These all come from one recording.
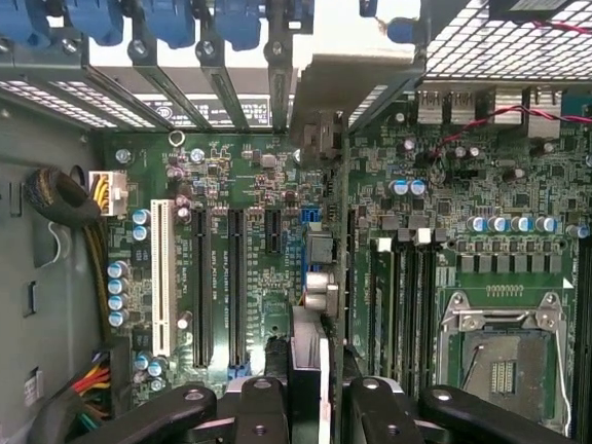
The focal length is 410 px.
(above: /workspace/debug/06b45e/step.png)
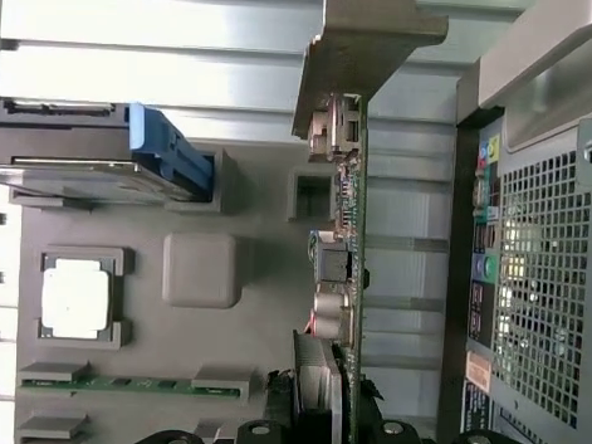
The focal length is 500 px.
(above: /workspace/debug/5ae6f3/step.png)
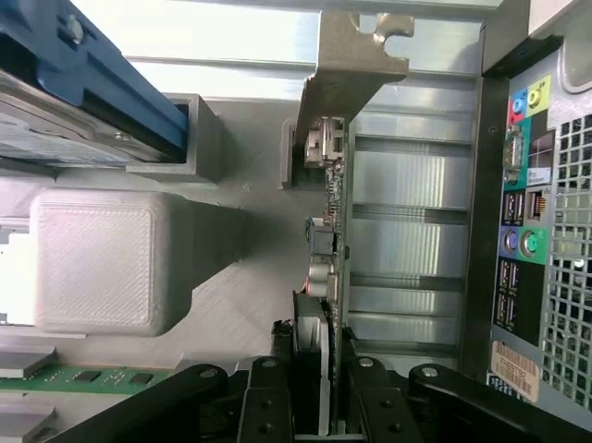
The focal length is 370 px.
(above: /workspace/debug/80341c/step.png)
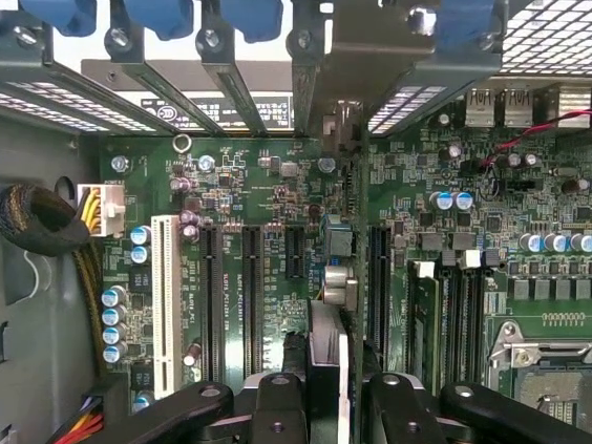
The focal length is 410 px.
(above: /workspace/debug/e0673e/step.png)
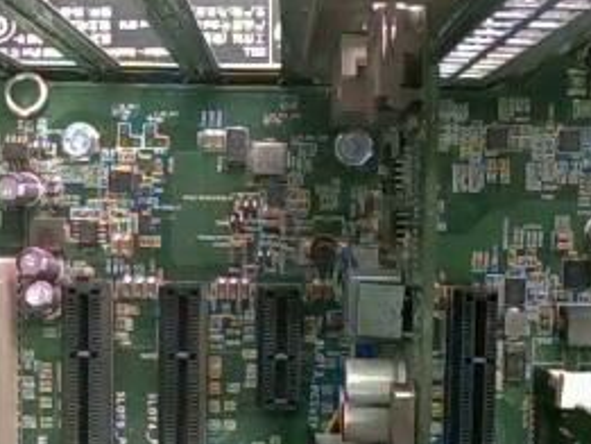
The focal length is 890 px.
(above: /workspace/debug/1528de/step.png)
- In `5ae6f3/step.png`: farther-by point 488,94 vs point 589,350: 9 centimeters
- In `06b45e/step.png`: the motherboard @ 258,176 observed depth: 23 centimeters
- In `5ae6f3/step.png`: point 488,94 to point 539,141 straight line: 5 centimeters
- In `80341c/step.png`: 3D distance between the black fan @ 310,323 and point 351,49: 9 centimeters
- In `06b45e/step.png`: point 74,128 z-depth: 21 centimeters
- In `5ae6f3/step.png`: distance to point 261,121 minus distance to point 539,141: 10 centimeters
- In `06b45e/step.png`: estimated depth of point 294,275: 23 centimeters
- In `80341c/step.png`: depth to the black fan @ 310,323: 13 centimeters
